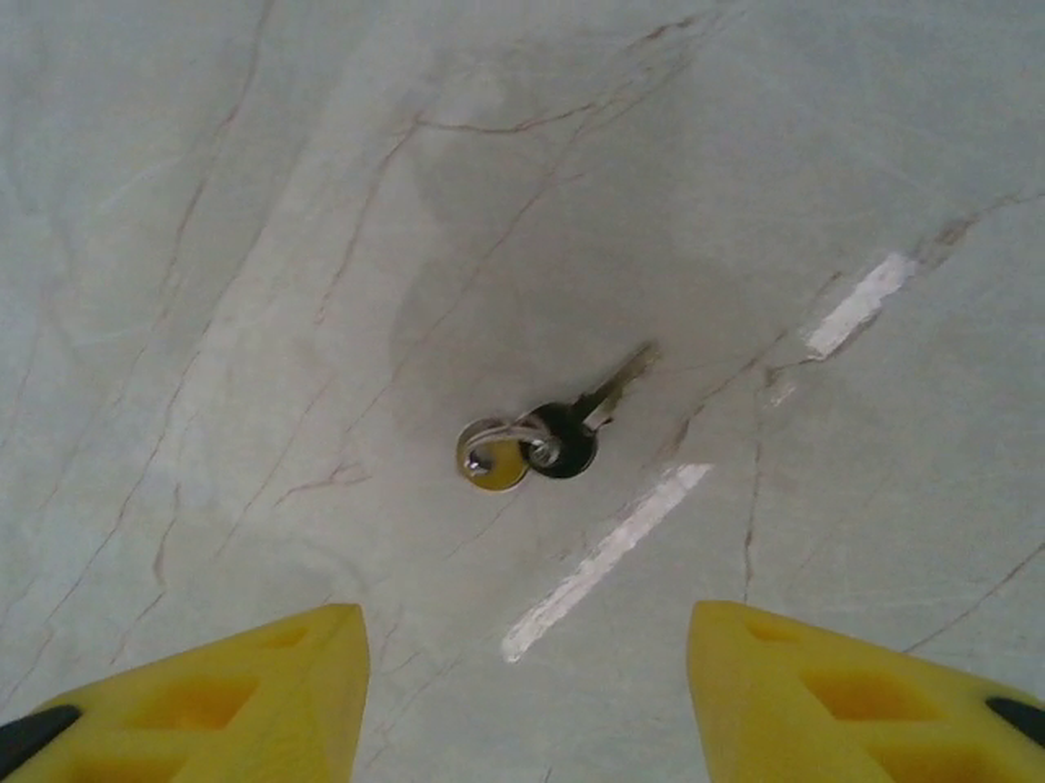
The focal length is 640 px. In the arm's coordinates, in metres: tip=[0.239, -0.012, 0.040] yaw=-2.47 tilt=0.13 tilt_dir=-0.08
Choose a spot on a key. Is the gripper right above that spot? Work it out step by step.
Key: at (547, 437)
Going straight down, the gripper lands at: (539, 515)
Gap right in the image ≈ 0.002 m
Gap up in the image ≈ 0.018 m
Image right, in the arm's axes = (cos(yaw), sin(yaw)) = (cos(-2.47), sin(-2.47)) = (-0.783, -0.622)
Image up, in the arm's axes = (-sin(yaw), cos(yaw)) = (0.622, -0.783)
Move = gap right × image right + gap up × image up = 0.002 × (-0.783, -0.622) + 0.018 × (0.622, -0.783) = (0.010, -0.015) m
Goal = tip + move = (0.239, -0.012) + (0.010, -0.015) = (0.249, -0.027) m
Length of the move = √(0.010² + (-0.015)²) = 0.018 m
Lined up (within 0.02 m)? 0.018 < 0.02, so yes
